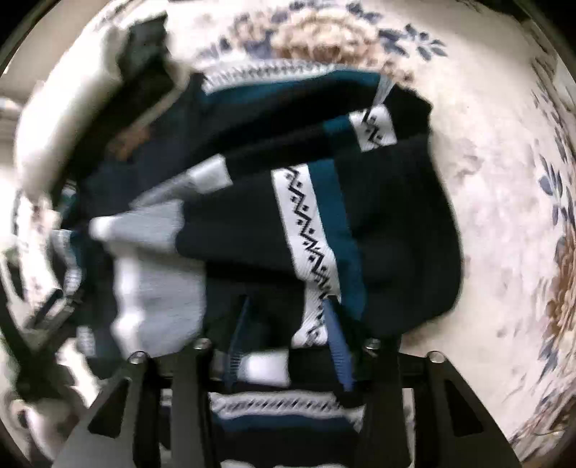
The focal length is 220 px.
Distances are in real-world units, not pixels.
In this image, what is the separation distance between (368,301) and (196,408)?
0.119 m

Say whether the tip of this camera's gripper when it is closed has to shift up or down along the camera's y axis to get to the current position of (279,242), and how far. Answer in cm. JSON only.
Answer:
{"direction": "up", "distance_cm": 3.8}

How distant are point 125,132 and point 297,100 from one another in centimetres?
20.9

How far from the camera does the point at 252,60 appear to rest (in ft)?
0.532

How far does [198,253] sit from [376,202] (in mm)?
120

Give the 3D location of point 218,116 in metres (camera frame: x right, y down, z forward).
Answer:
(-0.054, -0.102, 0.150)

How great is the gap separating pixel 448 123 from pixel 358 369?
19.5 centimetres

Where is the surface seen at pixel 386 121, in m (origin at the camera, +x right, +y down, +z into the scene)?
(0.066, -0.080, 0.117)

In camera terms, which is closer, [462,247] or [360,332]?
[360,332]

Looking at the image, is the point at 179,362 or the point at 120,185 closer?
the point at 179,362

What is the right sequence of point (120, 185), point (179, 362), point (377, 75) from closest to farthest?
point (179, 362) < point (377, 75) < point (120, 185)

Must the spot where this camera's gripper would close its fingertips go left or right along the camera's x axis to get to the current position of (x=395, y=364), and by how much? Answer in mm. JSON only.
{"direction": "right", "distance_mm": 37}

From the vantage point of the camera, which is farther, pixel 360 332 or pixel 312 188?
pixel 312 188

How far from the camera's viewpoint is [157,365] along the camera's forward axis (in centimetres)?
6.7

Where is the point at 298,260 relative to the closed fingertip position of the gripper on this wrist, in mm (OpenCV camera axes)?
(6, -27, 8)

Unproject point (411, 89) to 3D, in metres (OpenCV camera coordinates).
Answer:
(0.108, -0.134, 0.133)

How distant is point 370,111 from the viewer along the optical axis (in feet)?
0.387

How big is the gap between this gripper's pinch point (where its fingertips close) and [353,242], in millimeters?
56

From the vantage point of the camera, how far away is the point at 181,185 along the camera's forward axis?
6.19 inches

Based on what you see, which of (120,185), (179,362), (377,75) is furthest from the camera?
(120,185)

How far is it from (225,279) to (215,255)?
2.4 centimetres

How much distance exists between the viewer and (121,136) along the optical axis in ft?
0.613

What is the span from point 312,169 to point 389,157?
50 millimetres

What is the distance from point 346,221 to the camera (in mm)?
132

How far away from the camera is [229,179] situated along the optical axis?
15.1 cm

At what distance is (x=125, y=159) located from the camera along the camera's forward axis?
0.182 metres

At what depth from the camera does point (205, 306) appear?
0.161 meters
